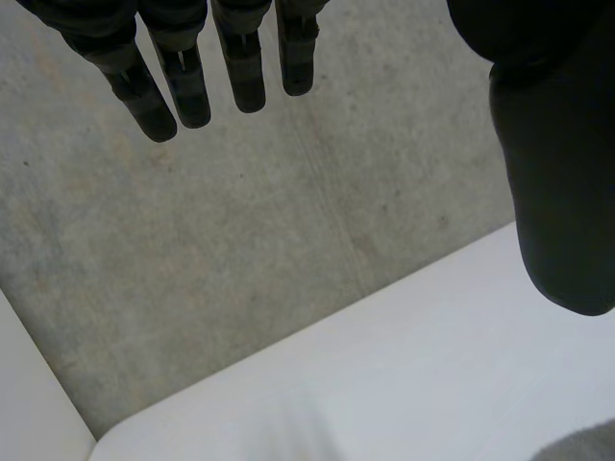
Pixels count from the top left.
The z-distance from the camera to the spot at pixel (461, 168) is 30.8 inches.
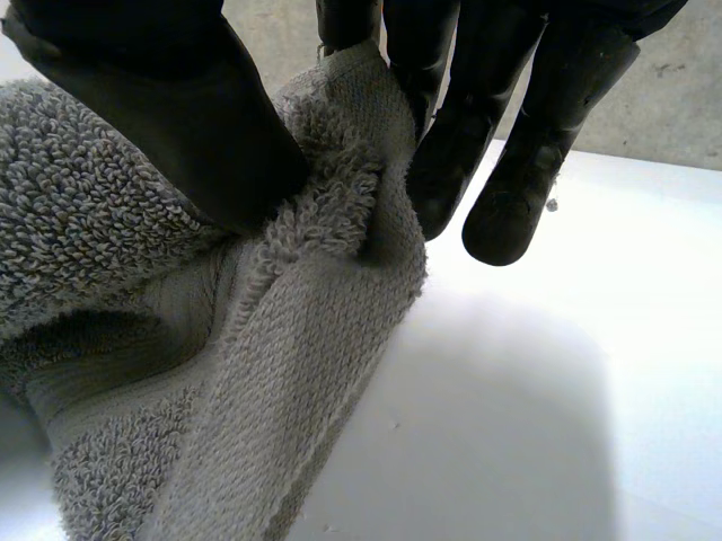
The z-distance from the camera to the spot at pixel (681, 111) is 20.7 inches.
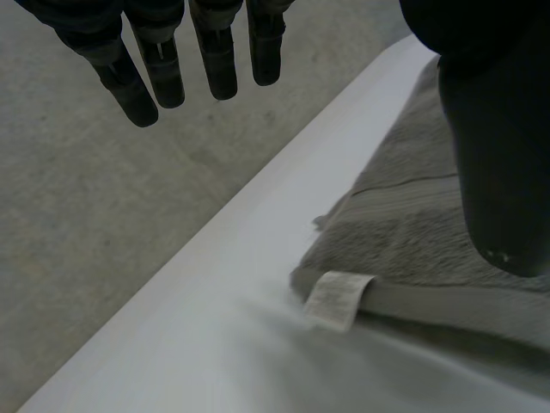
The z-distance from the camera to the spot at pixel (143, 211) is 24.5 inches.
